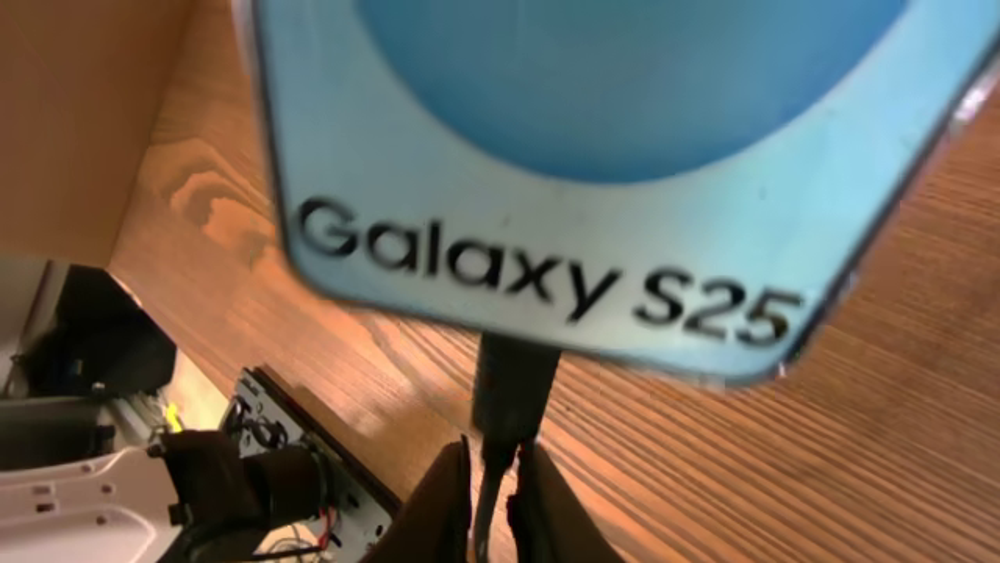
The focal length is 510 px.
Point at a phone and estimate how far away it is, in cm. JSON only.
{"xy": [591, 177], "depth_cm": 5.6}
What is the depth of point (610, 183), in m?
0.056
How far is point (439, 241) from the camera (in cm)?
6.3
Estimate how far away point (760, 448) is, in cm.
29.5
